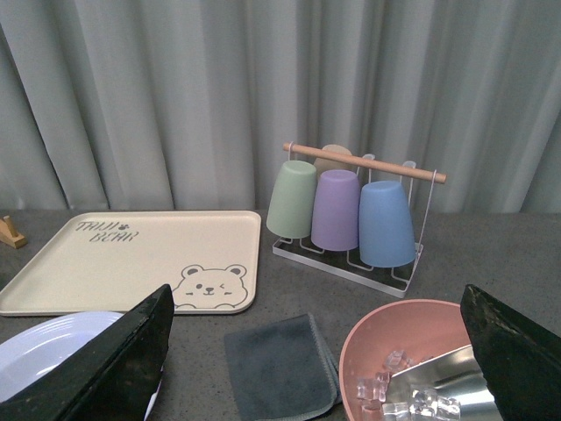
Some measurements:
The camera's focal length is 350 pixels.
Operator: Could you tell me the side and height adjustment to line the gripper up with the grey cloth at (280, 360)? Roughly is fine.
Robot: Left by 9 millimeters / down by 294 millimeters.
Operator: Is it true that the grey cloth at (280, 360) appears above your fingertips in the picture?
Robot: No.
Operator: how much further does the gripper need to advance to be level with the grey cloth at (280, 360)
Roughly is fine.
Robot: 201 millimeters.
